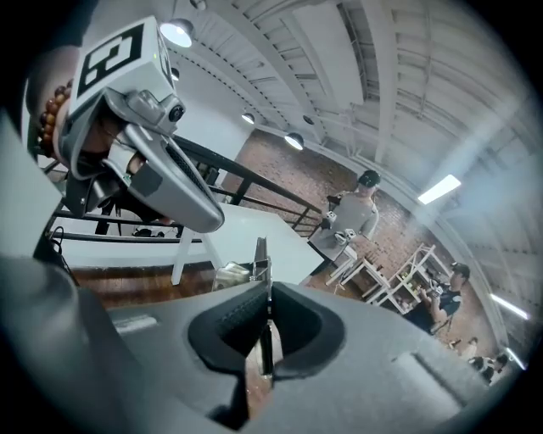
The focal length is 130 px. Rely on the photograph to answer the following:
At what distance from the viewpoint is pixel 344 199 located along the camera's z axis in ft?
3.91

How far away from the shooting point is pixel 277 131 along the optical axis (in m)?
4.68

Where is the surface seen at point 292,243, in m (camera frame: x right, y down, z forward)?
(0.135, 0.166, 0.833)

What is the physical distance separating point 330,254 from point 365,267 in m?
2.53

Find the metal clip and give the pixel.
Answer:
(259,258)

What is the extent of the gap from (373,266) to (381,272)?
1.120 feet

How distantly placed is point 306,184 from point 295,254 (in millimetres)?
3531

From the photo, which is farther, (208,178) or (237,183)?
(208,178)

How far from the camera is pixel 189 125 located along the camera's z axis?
3.80 m

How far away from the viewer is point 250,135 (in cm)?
564.1

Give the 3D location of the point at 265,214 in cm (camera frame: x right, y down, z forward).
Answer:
(-4.6, -3.0, 99.4)

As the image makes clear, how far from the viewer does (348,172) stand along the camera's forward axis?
3.19 metres

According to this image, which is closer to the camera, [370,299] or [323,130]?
[370,299]

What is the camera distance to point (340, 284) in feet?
8.27

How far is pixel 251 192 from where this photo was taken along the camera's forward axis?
5.08m

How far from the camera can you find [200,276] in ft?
3.32

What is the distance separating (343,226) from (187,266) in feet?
5.01

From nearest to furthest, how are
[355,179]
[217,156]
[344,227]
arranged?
1. [217,156]
2. [344,227]
3. [355,179]
